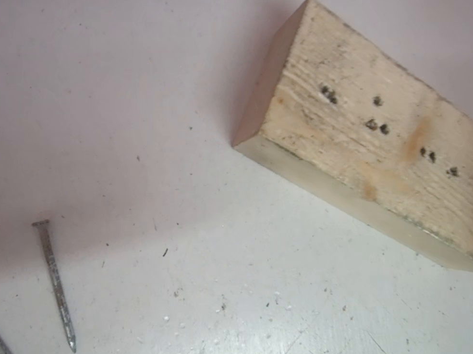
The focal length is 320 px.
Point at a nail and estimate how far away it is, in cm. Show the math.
Location: (56, 283)
Edges: (40, 221), (76, 343)
Size in pixels = √((76 − 40)² + (343 − 221)²) = 127 px
True size ≈ 6.4 cm
Depth = focal length × true size ÷ size in pixels = 320 × 6.4 ÷ 127 = 16.1 cm
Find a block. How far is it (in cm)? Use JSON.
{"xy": [386, 144], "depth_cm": 18.9}
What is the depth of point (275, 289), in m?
0.210
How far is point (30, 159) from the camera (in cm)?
16.8
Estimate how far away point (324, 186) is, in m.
0.197
